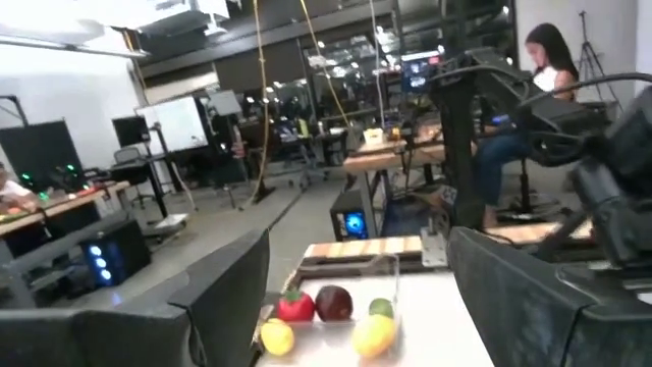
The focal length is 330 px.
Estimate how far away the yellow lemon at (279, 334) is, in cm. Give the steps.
Real size ≈ 5.3 cm
Endpoints: (263, 343), (291, 329)
Size in the image = √((291 − 263)² + (343 − 329)²) = 31 px
Distance = focal length × real size ÷ size in the image = 330 × 5.3 ÷ 31 = 56.4 cm
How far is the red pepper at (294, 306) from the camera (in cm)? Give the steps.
Real size ≈ 6.4 cm
Endpoints: (278, 306), (314, 306)
Size in the image = 314 − 278 = 36 px
Distance = focal length × real size ÷ size in the image = 330 × 6.4 ÷ 36 = 58.7 cm
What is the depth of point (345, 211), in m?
2.269
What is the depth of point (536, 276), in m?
0.070
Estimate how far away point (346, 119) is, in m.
4.365
